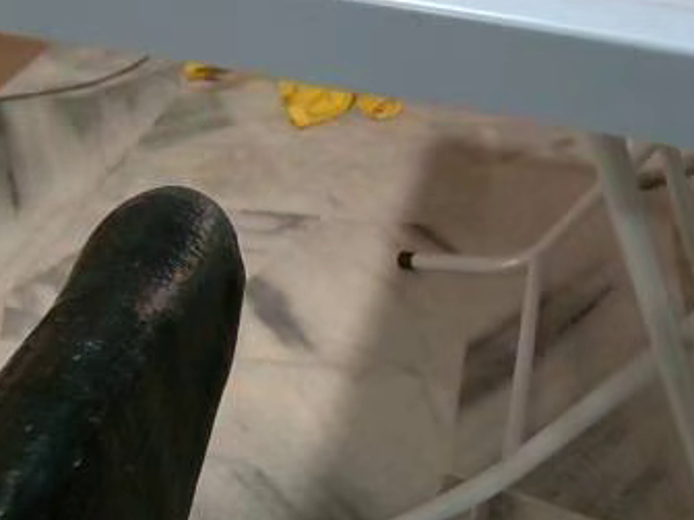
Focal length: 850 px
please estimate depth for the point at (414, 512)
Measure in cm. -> 86.3 centimeters
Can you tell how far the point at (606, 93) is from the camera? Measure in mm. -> 294 millimeters
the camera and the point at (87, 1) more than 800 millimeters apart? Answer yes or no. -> no
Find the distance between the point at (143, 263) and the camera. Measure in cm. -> 8.6 centimeters
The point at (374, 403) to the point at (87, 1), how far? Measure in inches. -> 30.0 inches
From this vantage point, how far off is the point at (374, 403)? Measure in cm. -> 102.9 centimeters
